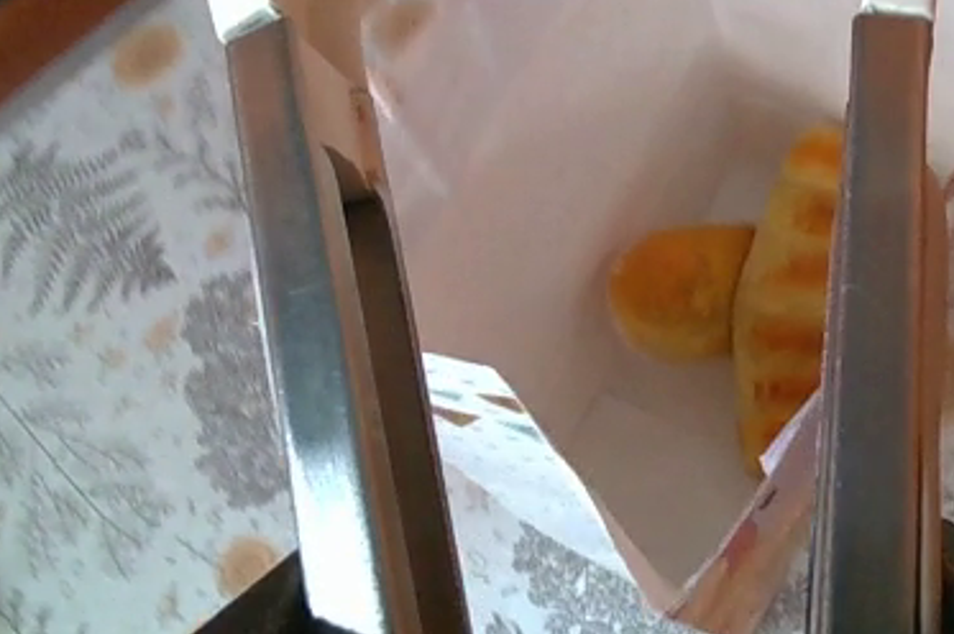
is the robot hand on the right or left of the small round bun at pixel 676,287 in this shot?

Left

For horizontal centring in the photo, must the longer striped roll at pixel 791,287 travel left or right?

Left

